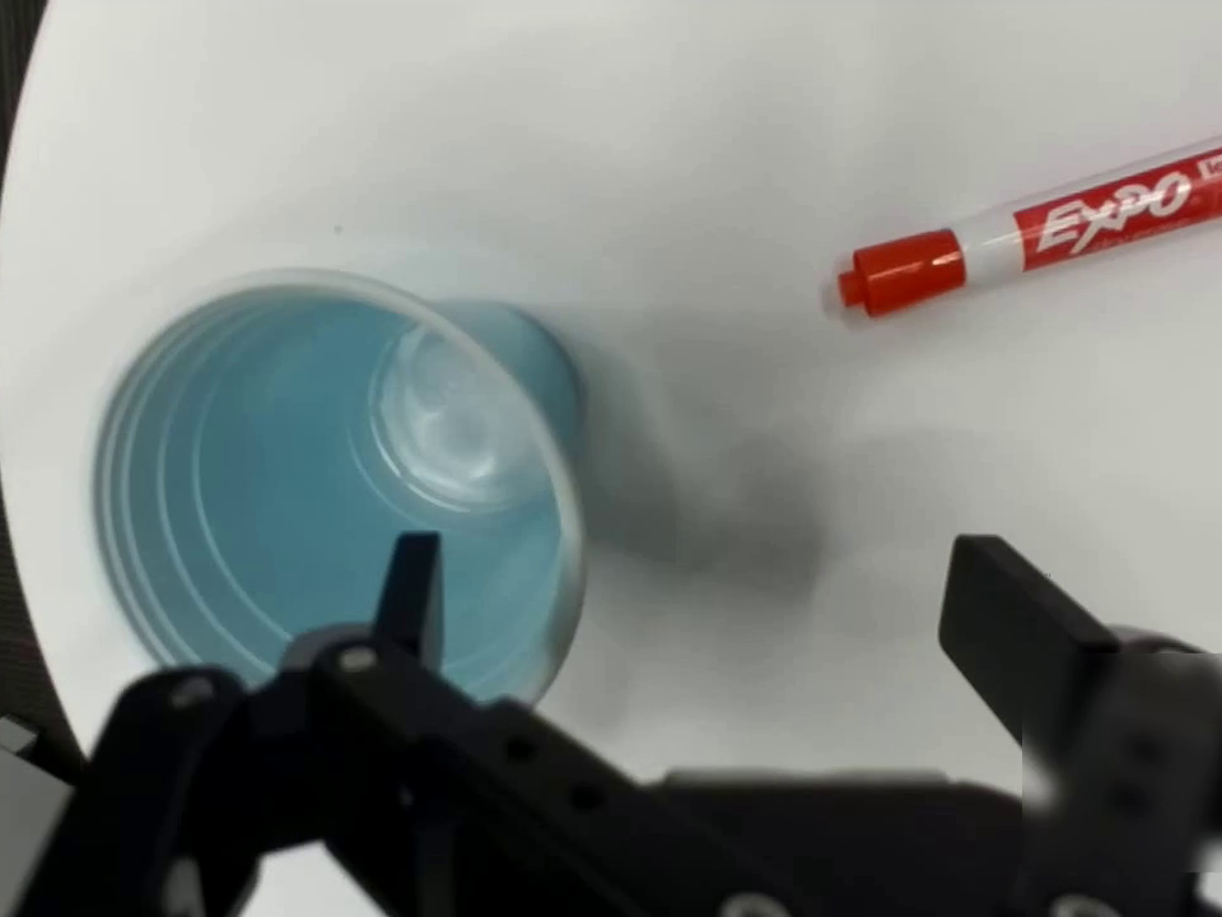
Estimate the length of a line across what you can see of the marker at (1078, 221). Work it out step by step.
Actual size ≈ 1.5 cm
Edges: (1070, 193), (1088, 253)
Size in the image = √((1088 - 1070)² + (253 - 193)²) = 63 px
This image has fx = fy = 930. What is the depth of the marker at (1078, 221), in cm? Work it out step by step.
Depth = focal length · actual size / size in the image = 930 · 1.5 / 63 = 22.1 cm
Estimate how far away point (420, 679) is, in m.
0.111
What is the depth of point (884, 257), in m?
0.230
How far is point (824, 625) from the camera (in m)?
0.273
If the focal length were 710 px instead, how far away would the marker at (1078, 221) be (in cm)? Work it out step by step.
Depth = focal length · actual size / size in the image = 710 · 1.5 / 63 = 16.9 cm
